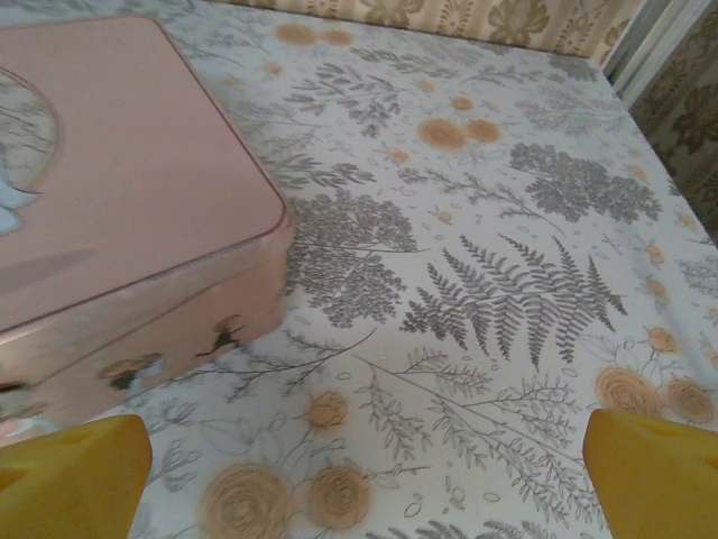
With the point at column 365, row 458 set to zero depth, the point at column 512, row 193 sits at 130mm.
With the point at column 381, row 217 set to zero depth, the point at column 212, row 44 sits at 87mm.
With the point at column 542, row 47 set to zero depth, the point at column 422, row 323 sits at -242mm.
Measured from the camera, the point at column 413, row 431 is 220mm away.
